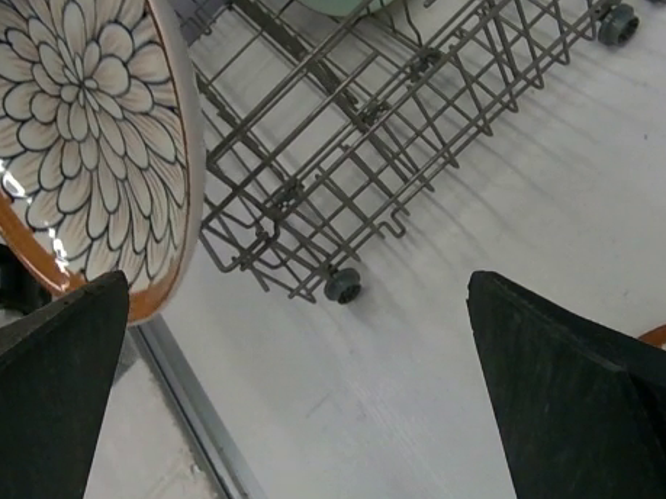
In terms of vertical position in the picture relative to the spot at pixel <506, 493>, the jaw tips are further up.
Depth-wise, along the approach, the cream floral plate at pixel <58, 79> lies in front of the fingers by 0.138 m.
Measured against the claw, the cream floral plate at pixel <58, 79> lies left.
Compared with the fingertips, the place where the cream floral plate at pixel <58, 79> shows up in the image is higher.
